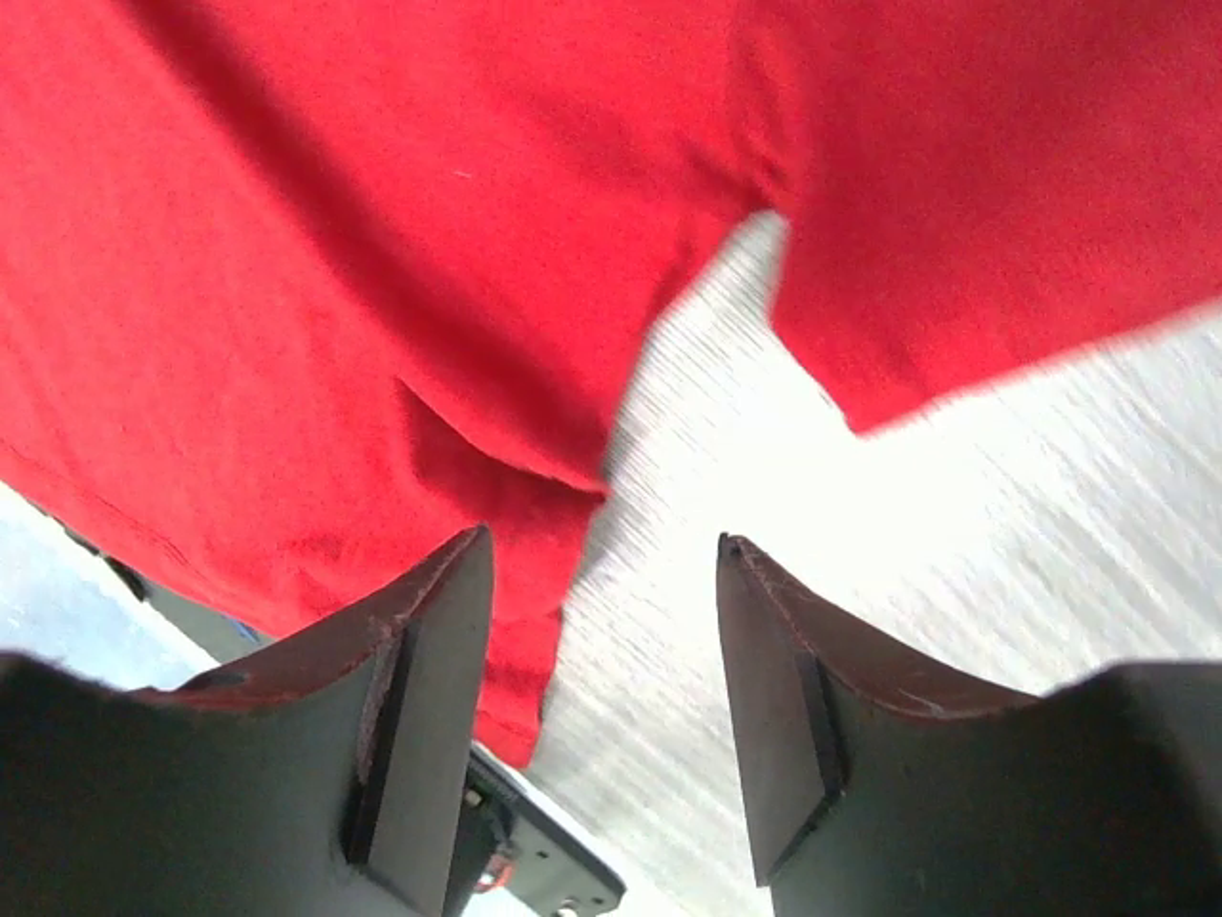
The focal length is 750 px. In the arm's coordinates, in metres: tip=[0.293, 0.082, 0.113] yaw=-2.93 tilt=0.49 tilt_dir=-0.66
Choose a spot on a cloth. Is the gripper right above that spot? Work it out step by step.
Cloth: pixel (340, 258)
Going straight down, the gripper lands at: (710, 369)
Gap right in the picture ≈ -0.125 m
Gap up in the picture ≈ 0.026 m
Picture right, in the arm's axes = (cos(yaw), sin(yaw)) = (cos(-2.93), sin(-2.93)) = (-0.978, -0.210)
Picture up, in the arm's axes = (-sin(yaw), cos(yaw)) = (0.210, -0.978)
Move = gap right × picture right + gap up × picture up = -0.125 × (-0.978, -0.210) + 0.026 × (0.210, -0.978) = (0.128, 0.001) m
Target = tip + move = (0.293, 0.082) + (0.128, 0.001) = (0.421, 0.083) m
Distance to move = √(0.128² + 0.001²) = 0.128 m
Lined up (within 0.02 m)? 0.128 ≥ 0.02, so no
